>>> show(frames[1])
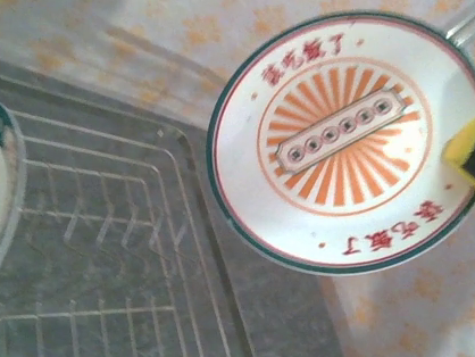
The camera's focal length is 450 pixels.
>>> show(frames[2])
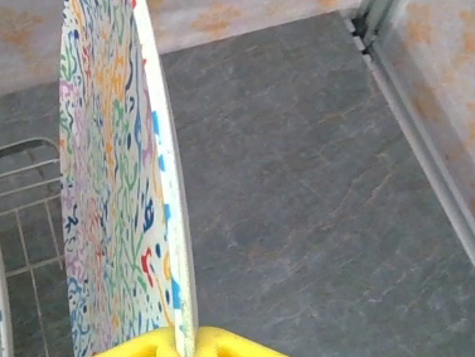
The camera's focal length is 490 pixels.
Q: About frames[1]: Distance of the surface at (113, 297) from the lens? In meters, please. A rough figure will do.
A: Depth: 0.49 m.
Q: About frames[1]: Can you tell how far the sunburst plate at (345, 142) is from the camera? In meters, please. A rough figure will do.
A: That's 0.29 m.
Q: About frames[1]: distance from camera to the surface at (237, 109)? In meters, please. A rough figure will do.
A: 0.32 m, roughly.
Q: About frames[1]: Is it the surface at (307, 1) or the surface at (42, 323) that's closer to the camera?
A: The closer one is the surface at (42, 323).
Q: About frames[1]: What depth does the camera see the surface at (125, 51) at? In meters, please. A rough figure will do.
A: Roughly 0.62 m.
